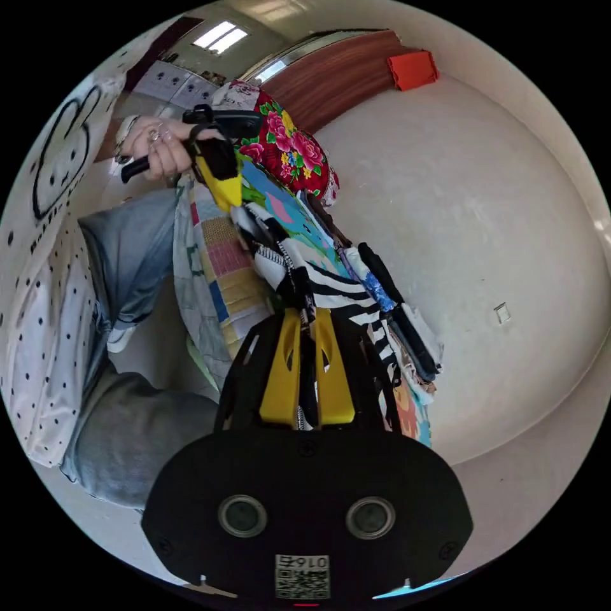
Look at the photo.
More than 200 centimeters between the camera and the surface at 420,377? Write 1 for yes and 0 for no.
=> 0
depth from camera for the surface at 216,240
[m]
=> Approximately 0.426 meters.
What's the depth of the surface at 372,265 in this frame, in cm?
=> Approximately 110.4 centimeters.
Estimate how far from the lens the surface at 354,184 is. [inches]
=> Approximately 59.1 inches.
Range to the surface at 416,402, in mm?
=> Approximately 865 millimeters.
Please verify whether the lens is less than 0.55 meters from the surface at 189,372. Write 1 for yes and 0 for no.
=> 0
